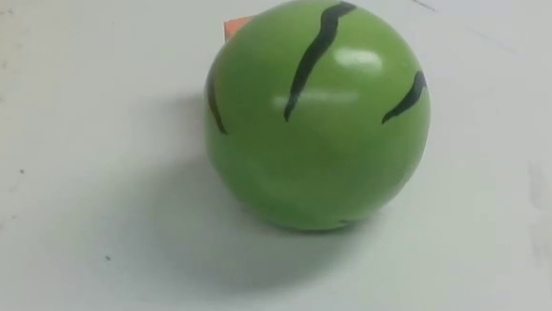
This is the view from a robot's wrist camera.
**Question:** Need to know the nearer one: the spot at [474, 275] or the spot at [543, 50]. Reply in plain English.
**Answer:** It's the spot at [474, 275].

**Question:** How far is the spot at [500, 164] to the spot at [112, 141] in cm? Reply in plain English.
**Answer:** I'd say 15.1 cm.

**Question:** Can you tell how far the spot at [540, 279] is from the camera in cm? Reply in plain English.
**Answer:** That's 28.4 cm.

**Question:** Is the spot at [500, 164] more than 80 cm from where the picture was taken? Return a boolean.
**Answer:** false

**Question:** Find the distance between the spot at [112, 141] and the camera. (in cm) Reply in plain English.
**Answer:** Close to 34.5 cm.

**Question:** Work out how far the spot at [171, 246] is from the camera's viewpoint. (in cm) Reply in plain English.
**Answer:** The camera is 29.9 cm from the spot at [171, 246].

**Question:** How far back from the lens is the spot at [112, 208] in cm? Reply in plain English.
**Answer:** That's 31.5 cm.

